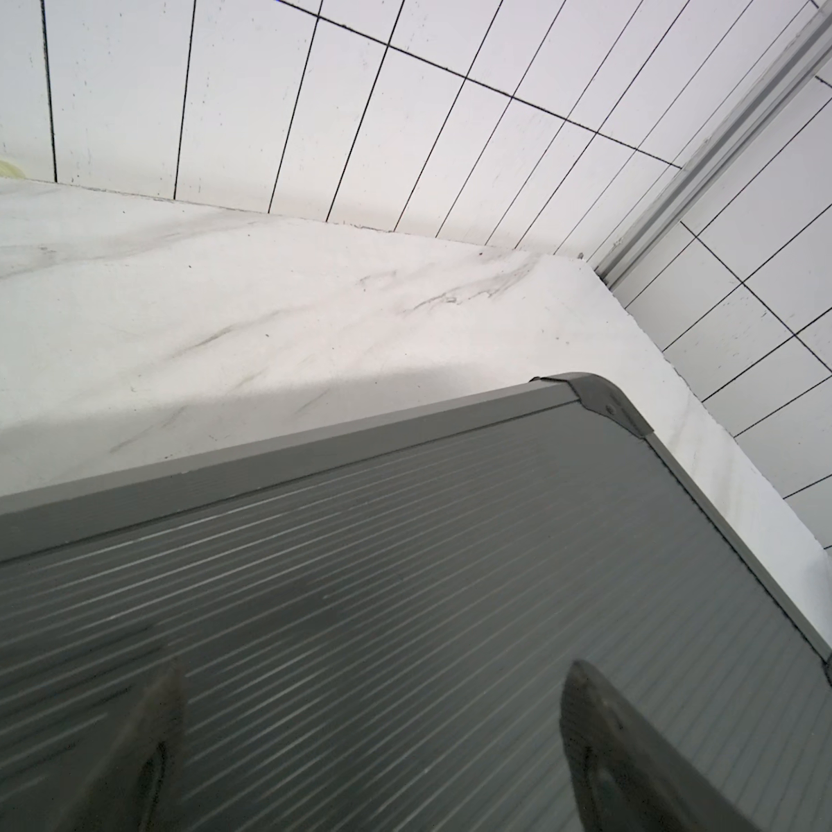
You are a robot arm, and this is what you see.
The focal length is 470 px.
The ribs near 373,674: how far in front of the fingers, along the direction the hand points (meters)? 0.010 meters.
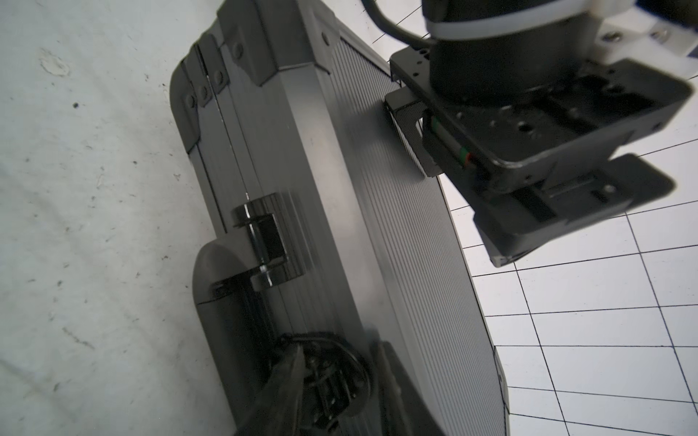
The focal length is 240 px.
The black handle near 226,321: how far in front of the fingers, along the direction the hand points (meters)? 0.019 meters.
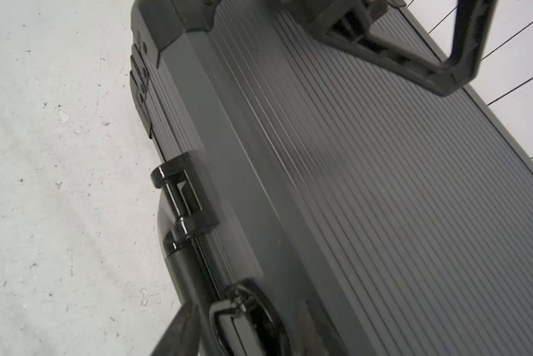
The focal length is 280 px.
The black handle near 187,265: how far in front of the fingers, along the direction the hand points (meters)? 0.048 meters.
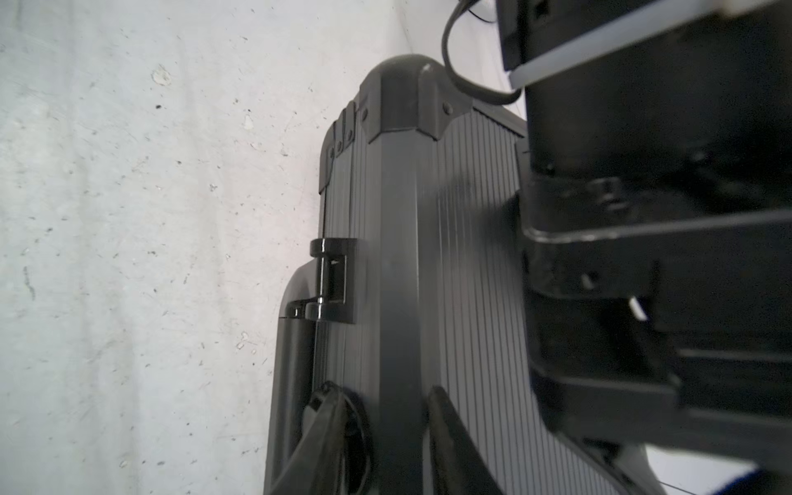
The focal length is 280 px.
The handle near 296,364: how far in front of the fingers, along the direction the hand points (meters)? 0.035 meters.
